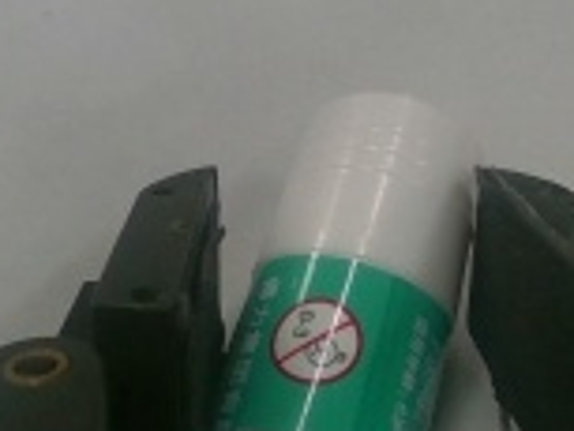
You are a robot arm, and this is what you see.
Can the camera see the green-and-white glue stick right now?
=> yes
